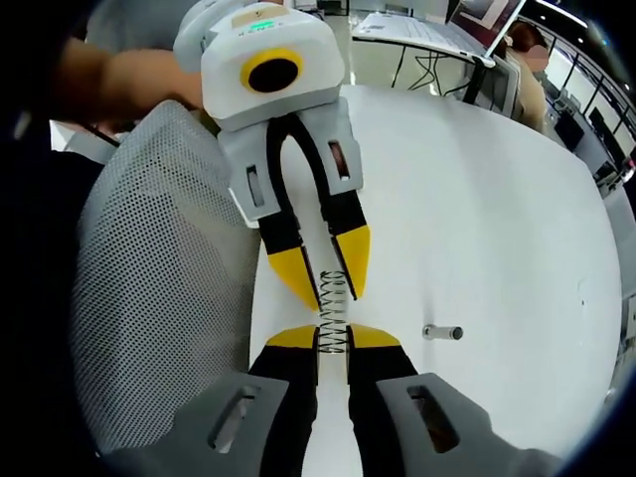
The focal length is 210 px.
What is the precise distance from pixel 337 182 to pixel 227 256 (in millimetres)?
161

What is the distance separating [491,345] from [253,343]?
10.69 inches

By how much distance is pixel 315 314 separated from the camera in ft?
0.65

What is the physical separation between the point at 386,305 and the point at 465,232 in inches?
5.53

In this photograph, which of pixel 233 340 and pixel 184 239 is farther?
pixel 233 340

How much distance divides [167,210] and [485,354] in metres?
0.36

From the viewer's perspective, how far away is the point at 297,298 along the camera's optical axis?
0.21 metres

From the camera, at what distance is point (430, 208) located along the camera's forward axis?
0.24 metres

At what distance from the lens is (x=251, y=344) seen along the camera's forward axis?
18.9 centimetres

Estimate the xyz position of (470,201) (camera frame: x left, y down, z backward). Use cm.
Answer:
(-20.2, -4.7, -24.3)

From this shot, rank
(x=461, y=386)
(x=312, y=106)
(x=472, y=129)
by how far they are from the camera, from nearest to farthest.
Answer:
(x=312, y=106) → (x=461, y=386) → (x=472, y=129)

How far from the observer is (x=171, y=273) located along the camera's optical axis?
150 mm

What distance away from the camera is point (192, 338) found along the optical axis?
159 millimetres

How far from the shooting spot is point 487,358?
0.520 feet

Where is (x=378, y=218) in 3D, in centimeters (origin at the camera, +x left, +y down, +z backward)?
(-6.0, -1.9, -23.8)

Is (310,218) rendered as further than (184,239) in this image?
Yes

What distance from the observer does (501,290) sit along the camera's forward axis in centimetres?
19.0
